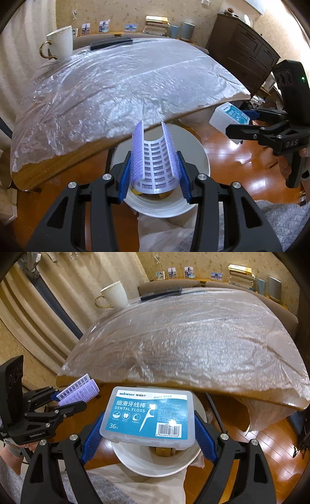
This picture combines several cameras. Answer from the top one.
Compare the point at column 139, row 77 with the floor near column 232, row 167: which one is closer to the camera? the point at column 139, row 77
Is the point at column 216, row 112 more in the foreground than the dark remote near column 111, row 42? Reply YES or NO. YES
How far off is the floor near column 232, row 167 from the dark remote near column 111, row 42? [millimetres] 1379 millimetres
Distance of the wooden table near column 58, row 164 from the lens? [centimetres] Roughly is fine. 12 centimetres
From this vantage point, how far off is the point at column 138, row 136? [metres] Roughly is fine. 0.10 metres
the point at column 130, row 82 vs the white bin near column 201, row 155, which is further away the white bin near column 201, row 155
